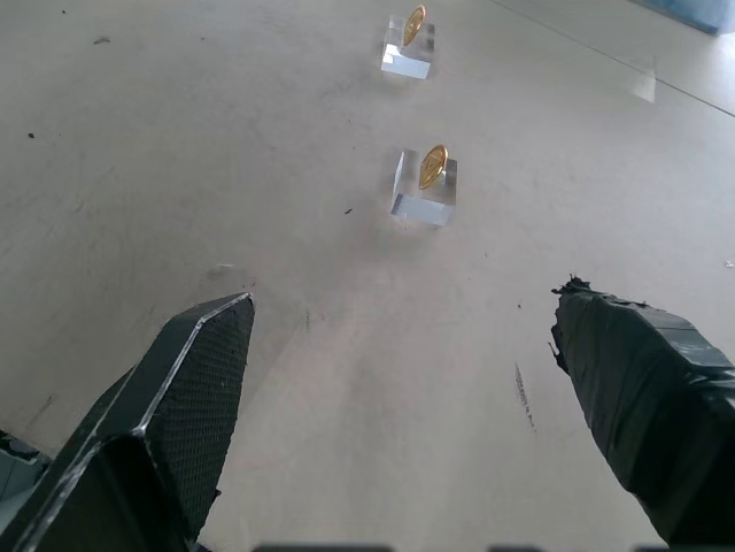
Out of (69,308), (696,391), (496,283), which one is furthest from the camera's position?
(496,283)

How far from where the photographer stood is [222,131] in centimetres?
20.9

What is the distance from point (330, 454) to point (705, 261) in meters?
0.211

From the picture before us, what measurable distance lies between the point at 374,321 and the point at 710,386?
121 mm

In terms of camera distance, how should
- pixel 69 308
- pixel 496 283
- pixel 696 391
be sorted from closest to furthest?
pixel 696 391 → pixel 69 308 → pixel 496 283

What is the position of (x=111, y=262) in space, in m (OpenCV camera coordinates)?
(-0.094, -0.004, 0.167)

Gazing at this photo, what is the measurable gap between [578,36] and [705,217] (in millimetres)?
162

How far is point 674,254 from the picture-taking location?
22.6 cm

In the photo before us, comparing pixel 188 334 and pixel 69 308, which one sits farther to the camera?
pixel 69 308

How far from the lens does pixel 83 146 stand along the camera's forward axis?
19.0 centimetres

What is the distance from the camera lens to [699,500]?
0.063 meters

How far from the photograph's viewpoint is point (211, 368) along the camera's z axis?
0.256ft

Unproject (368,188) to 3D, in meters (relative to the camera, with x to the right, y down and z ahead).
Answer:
(0.002, -0.040, 0.209)

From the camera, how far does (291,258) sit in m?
0.182

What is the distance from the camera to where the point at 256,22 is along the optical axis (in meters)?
0.255

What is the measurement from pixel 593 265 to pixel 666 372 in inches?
6.15

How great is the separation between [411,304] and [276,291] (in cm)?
5.4

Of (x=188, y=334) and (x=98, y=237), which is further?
(x=98, y=237)

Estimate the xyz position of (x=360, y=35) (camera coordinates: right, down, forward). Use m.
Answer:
(-0.003, -0.142, 0.267)

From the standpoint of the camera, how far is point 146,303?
0.162 metres

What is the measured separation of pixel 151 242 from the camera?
174 mm

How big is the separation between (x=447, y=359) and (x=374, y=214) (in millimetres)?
71
